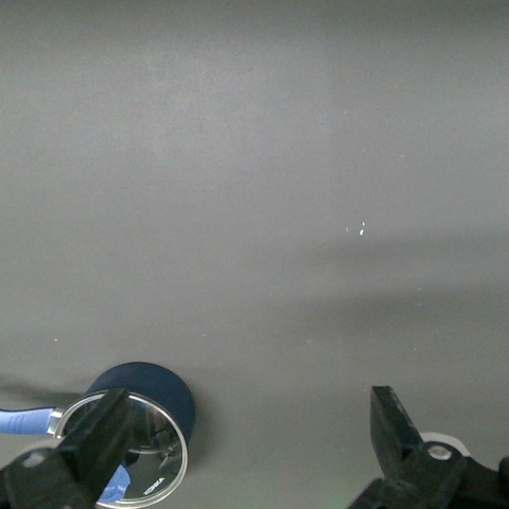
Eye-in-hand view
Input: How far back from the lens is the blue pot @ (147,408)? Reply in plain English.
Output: The camera's distance to the blue pot @ (147,408) comes out to 527 millimeters.
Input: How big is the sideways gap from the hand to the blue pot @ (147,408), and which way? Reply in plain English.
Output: Lining my fingers up with the blue pot @ (147,408) takes a sideways move of 158 millimeters left.
